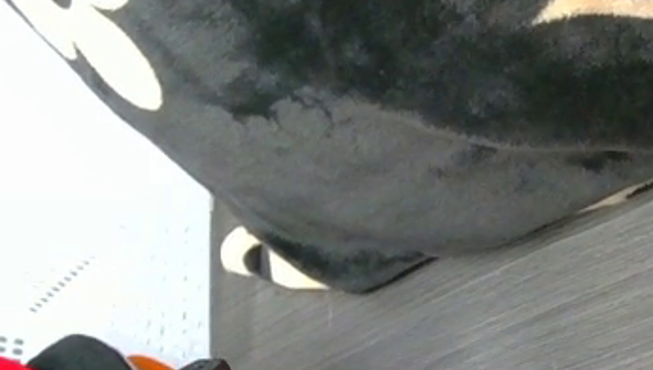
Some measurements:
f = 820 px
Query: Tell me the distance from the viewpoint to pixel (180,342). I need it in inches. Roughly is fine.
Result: About 24 inches
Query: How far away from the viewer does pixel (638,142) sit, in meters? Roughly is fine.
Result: About 0.29 meters
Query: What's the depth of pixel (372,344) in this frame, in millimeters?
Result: About 454 millimeters
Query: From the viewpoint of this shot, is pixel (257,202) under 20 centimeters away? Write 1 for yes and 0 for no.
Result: 0
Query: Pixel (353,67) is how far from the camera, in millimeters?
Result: About 293 millimeters
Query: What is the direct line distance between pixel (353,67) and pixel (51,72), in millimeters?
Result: About 408 millimeters
